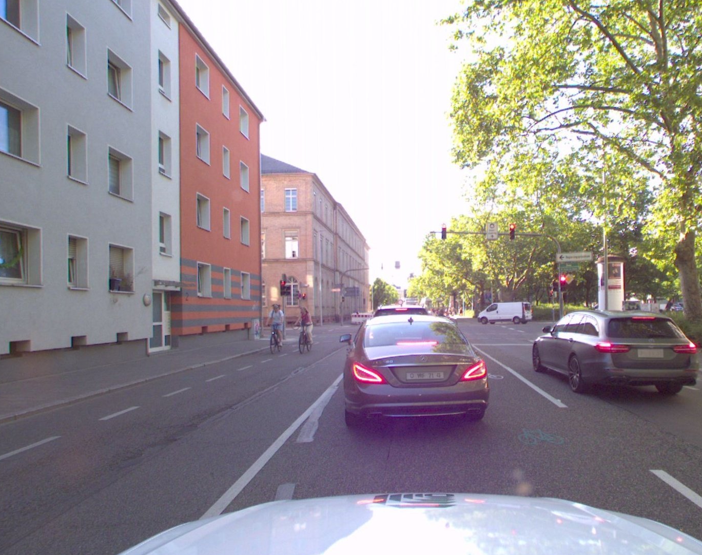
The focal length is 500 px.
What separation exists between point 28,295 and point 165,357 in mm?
5698

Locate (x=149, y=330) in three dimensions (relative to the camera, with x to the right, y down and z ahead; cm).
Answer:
(-635, 173, 1679)

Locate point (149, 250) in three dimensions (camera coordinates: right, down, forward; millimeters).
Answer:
(-6383, -822, 16989)

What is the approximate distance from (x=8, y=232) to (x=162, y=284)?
5559mm

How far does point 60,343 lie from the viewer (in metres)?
12.8

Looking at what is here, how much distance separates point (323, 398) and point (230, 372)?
17.2ft

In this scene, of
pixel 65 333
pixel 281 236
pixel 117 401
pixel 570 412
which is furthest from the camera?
pixel 281 236

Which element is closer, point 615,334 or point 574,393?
point 615,334

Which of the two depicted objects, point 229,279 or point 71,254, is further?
point 229,279

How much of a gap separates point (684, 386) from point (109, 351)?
14.4m

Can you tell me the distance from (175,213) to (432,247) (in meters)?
55.4

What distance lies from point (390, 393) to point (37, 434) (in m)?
4.88

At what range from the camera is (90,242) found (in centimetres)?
1410

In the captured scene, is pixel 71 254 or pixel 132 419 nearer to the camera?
pixel 132 419

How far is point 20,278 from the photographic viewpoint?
1224 cm

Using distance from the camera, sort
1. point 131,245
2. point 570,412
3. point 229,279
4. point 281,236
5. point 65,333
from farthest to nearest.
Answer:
point 281,236
point 229,279
point 131,245
point 65,333
point 570,412

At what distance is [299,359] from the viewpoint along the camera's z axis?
16212 mm

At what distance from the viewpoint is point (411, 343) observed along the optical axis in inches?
228

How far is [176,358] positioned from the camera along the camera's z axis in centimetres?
1666

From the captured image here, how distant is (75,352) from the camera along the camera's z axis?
1360 cm

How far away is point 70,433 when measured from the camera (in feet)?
23.1

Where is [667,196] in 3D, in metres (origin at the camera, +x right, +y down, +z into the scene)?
(10.73, -2.71, 15.84)

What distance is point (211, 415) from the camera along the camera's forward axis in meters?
7.79
